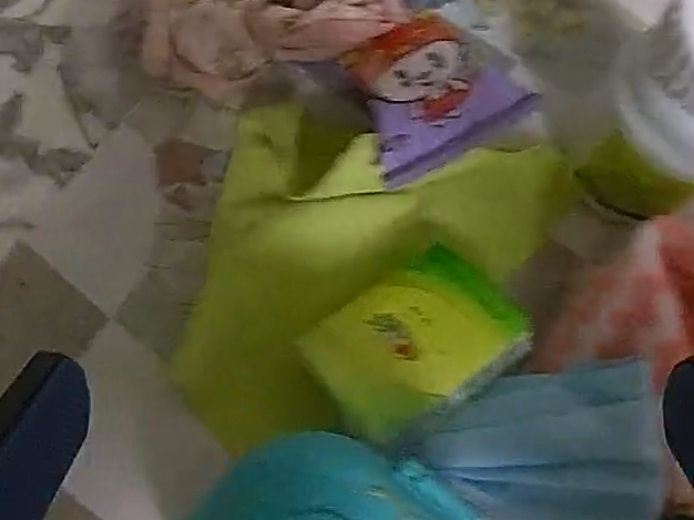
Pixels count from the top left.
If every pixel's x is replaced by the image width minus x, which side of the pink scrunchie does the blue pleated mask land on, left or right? left
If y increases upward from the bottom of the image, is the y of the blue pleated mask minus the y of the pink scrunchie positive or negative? negative
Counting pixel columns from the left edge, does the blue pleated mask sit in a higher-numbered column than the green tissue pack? yes
